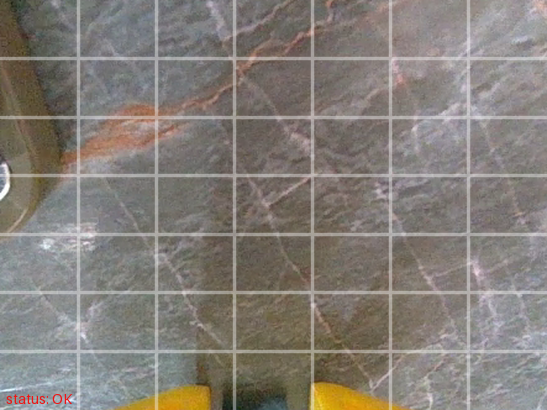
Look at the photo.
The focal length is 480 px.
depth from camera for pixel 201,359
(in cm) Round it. 9cm
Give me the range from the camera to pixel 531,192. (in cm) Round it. 7cm
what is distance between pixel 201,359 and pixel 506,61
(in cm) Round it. 7cm
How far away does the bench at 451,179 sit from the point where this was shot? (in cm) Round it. 7cm
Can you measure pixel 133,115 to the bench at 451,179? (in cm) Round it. 5cm
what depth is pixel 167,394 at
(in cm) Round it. 8cm
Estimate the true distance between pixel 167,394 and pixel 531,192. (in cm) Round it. 7cm
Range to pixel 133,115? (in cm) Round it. 7cm
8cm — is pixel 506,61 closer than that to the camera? yep
